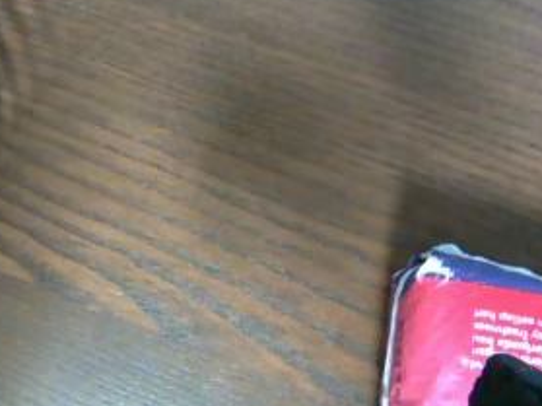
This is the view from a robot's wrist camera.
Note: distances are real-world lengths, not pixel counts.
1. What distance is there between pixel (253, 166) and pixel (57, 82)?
0.104 m
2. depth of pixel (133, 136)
0.291 m
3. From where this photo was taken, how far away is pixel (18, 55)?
0.296 m
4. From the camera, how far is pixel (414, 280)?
0.245 m
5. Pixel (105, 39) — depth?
0.300 m
